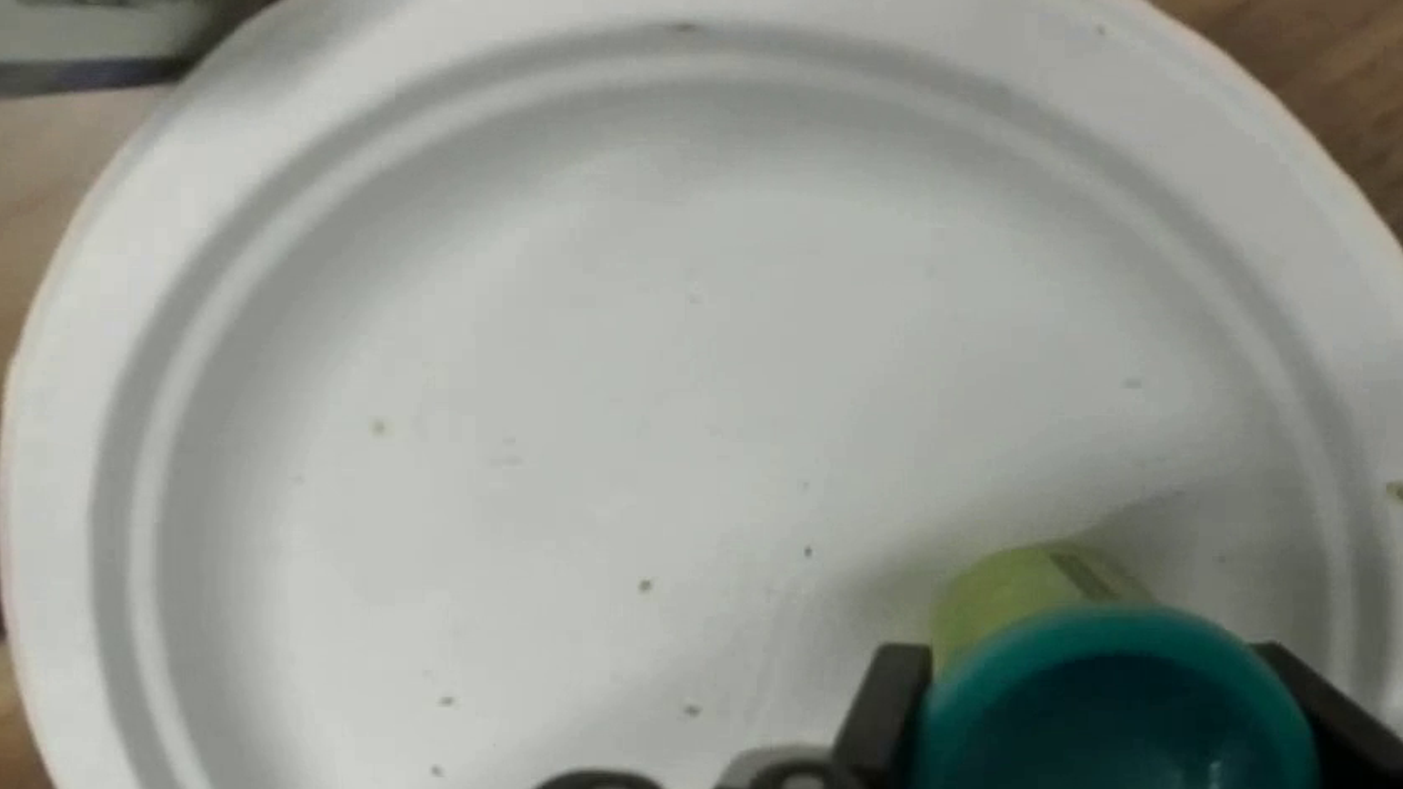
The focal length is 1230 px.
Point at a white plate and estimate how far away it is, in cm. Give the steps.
Pixel: (533, 354)
Endpoints: (5, 608), (1378, 216)
Apparent size = √((1378 - 5)² + (608 - 216)²) = 1428 px
True size ≈ 19.8 cm
Depth = focal length × true size / apparent size = 1230 × 19.8 / 1428 = 17.1 cm
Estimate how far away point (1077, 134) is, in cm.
15.7
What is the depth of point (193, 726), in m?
0.192
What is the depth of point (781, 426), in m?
0.184
